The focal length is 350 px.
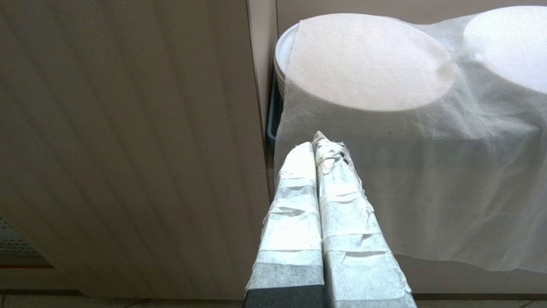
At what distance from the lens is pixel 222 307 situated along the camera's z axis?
2.362 feet

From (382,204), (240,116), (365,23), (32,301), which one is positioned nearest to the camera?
(240,116)

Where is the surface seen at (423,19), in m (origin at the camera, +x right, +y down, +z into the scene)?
(0.282, -0.253, 0.643)

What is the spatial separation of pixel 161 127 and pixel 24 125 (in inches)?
6.15

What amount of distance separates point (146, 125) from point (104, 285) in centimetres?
45.4

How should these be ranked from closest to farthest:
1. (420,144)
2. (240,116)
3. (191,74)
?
(191,74), (240,116), (420,144)

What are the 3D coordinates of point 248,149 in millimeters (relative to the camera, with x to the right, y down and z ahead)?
(-29, -5, 399)

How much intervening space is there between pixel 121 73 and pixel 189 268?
15.26 inches

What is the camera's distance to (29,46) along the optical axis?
1.073 feet

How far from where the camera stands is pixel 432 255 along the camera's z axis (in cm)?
54.0

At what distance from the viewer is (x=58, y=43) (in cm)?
32.3

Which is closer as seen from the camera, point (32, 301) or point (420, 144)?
point (420, 144)

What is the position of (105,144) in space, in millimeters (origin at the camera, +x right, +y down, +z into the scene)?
(-197, -10, 409)

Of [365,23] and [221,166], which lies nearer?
[221,166]

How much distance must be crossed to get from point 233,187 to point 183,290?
0.34 metres

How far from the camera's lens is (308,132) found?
15.98 inches

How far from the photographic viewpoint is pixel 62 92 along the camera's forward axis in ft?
1.19

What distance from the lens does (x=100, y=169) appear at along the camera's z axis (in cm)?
43.9

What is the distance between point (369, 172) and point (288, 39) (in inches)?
8.53

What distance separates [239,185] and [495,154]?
317 mm

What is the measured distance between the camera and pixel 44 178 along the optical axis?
1.499 feet

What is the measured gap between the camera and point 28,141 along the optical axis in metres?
0.41
